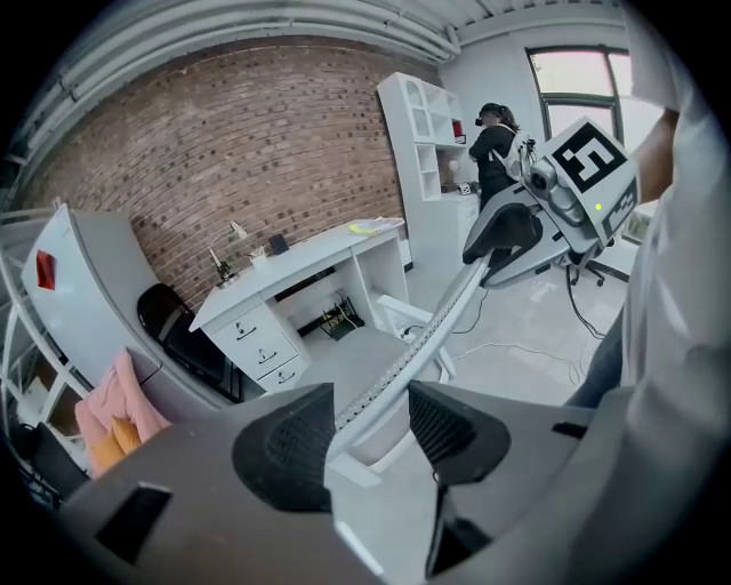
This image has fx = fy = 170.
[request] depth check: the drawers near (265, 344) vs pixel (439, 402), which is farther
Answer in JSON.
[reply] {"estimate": "drawers near (265, 344)"}
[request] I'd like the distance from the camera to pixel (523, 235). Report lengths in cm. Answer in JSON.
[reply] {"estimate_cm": 15.7}
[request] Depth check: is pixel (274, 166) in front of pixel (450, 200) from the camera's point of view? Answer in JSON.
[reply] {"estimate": true}
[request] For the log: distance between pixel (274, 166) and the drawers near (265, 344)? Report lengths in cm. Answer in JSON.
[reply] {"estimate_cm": 115.9}
